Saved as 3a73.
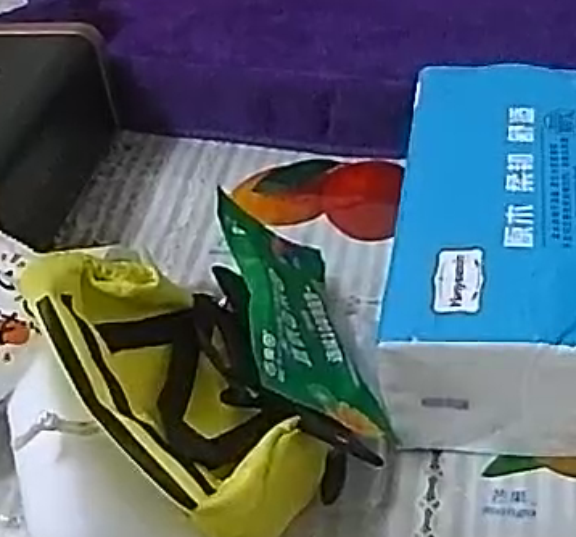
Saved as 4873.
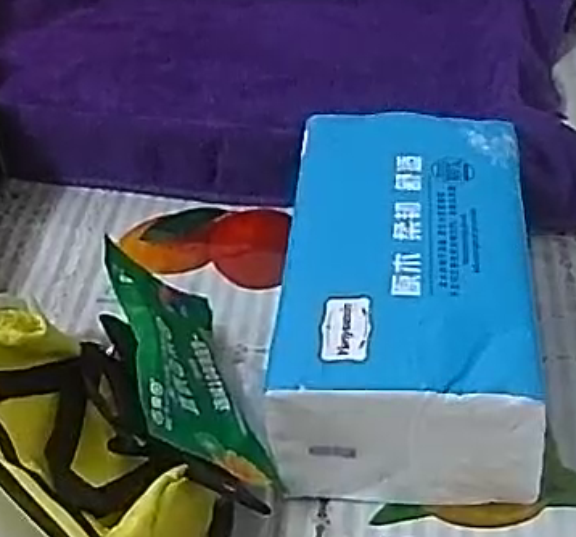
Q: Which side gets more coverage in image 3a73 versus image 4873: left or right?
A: left
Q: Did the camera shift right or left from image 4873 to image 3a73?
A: left
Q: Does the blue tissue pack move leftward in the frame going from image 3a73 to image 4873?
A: yes
